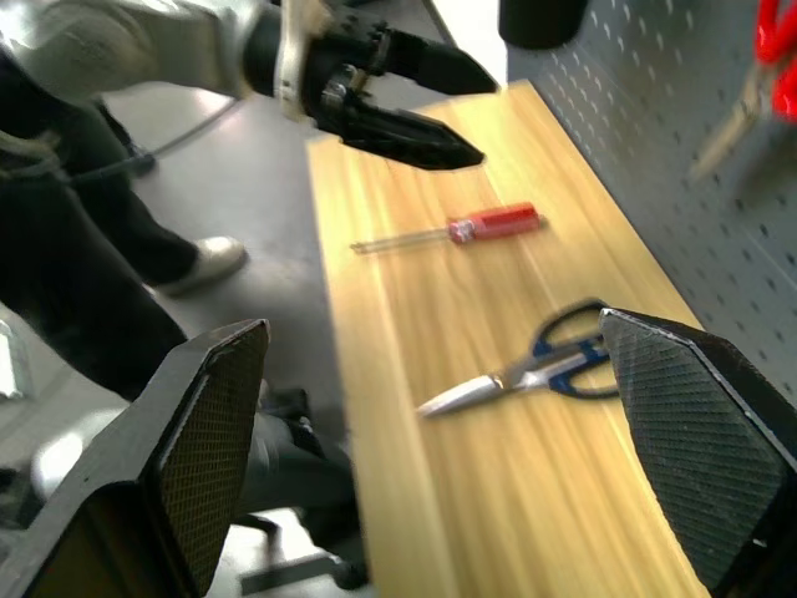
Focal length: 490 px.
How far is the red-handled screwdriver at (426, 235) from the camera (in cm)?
48.2
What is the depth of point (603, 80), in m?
0.433
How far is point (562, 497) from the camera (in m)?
0.325
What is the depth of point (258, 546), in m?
0.997
